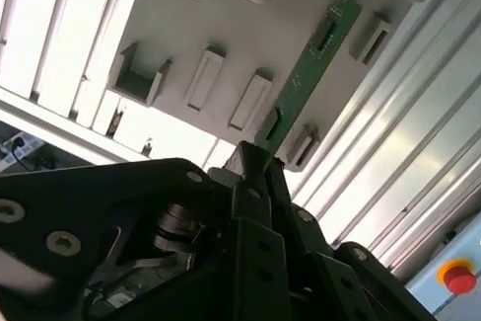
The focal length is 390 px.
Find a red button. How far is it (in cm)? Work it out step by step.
Location: (459, 280)
Edges: (449, 268), (469, 292)
Apparent size = √((469 - 449)² + (292 - 268)²) = 31 px
Actual size ≈ 3.2 cm
Distance from the camera = focal length · actual size / apparent size = 390 · 3.2 / 31 = 40.3 cm
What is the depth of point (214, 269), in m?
0.09
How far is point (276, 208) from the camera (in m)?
0.13
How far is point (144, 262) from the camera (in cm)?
10.4
